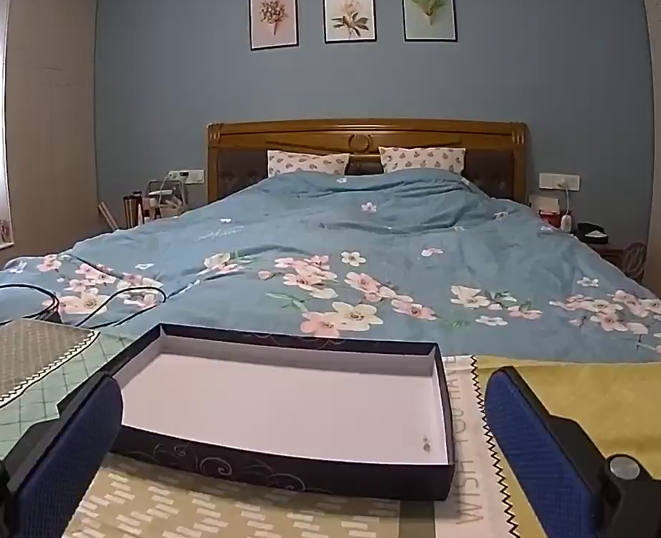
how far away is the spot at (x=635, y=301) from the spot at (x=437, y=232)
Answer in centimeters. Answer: About 79.1 centimeters
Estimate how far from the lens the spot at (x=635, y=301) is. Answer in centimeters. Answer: About 84.6 centimeters
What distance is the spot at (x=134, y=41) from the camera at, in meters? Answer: About 2.546 meters
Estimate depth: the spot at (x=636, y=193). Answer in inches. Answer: About 86.5 inches
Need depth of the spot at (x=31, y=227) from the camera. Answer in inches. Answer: About 89.1 inches
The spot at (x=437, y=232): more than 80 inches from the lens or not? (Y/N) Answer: N
